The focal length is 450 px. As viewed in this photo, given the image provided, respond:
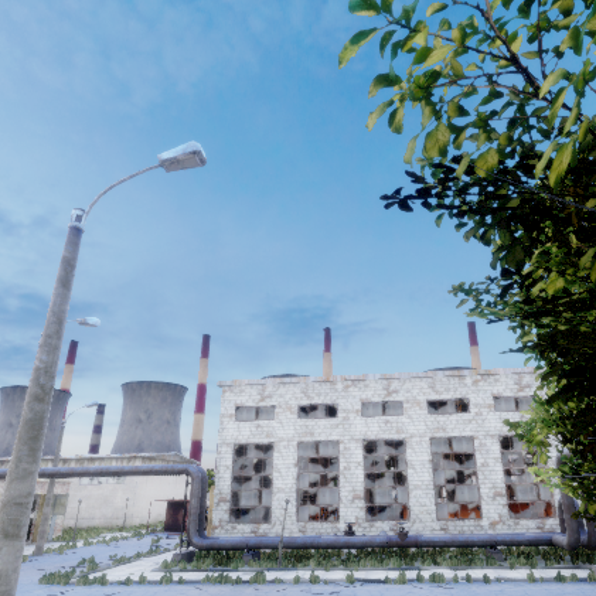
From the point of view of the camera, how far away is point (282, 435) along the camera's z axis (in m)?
31.2

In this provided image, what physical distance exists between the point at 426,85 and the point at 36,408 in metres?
7.92

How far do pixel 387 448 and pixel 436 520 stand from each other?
18.4 m

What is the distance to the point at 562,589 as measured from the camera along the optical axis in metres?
15.6

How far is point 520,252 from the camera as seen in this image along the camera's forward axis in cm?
436

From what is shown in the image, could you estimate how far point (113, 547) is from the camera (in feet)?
115

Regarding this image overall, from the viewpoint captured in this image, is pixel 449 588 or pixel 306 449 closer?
pixel 449 588

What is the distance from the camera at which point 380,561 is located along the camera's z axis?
22.3 metres

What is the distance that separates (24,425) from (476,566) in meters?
21.1

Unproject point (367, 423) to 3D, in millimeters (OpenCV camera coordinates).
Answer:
(4917, 8715, 30342)

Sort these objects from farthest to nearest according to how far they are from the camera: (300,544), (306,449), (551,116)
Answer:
(306,449) → (300,544) → (551,116)

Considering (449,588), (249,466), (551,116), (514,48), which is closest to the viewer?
(551,116)

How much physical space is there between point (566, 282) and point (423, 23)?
3024 millimetres

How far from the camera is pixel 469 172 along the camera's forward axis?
3485mm

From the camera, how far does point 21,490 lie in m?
7.41

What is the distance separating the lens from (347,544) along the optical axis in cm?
2376

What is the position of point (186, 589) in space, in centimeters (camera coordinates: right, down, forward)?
(-450, 1209, 1869)

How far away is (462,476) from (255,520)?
18.8 metres

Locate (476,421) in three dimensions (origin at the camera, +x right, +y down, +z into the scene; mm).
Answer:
(12113, 8328, 28932)

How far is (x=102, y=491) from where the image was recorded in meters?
53.8

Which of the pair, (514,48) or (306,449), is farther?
(306,449)

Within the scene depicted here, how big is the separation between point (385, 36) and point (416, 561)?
2671cm

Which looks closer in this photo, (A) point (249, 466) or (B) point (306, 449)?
(A) point (249, 466)
